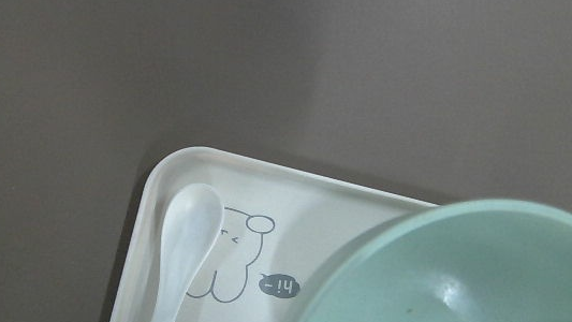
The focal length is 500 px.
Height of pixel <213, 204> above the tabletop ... 2.1 cm.
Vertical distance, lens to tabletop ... 32.1 cm.
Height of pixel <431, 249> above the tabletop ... 14.7 cm.
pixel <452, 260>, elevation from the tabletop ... 14.7 cm.
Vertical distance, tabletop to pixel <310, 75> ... 0.0 cm.
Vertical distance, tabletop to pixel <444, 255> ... 14.7 cm.
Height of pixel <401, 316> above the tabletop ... 14.3 cm.
